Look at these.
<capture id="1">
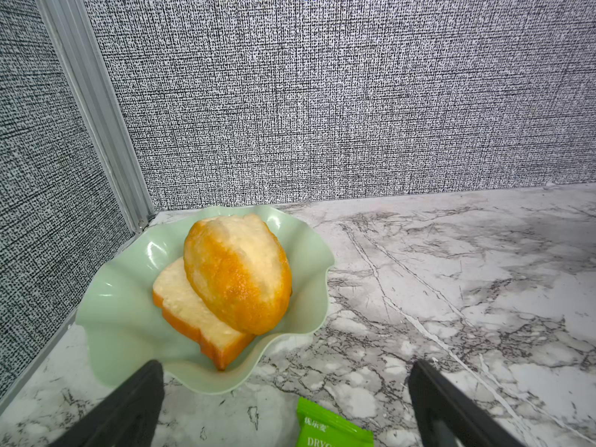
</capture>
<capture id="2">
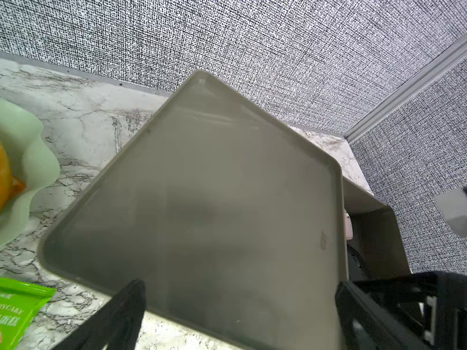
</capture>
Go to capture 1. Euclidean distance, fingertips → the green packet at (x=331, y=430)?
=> 10.7 cm.
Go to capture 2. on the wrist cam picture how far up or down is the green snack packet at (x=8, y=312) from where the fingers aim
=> Down 12.0 cm.
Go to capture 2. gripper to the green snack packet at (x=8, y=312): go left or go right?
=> Left.
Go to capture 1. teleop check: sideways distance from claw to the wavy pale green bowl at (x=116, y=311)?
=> Left 14.5 cm.
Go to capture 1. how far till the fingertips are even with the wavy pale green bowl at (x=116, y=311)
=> 10.6 cm.
